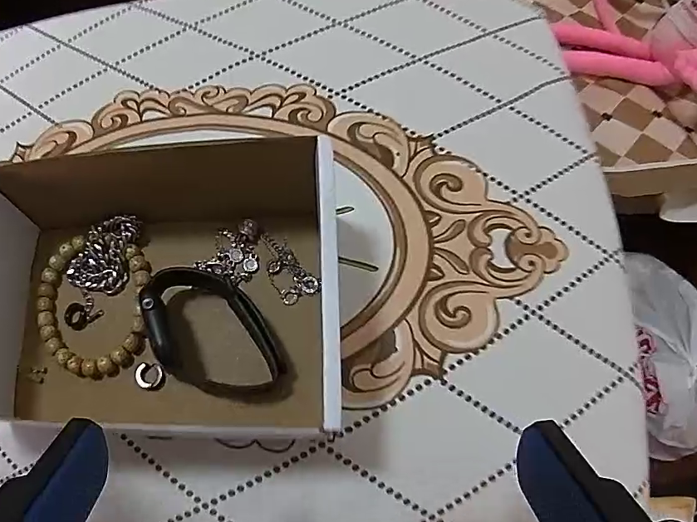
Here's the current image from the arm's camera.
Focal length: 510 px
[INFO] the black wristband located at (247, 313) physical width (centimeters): 5.3
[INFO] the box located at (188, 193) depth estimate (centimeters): 24.7
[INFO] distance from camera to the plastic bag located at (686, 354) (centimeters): 49.9
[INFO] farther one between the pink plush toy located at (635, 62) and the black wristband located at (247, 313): pink plush toy
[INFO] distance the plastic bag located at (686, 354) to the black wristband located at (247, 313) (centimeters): 55.8
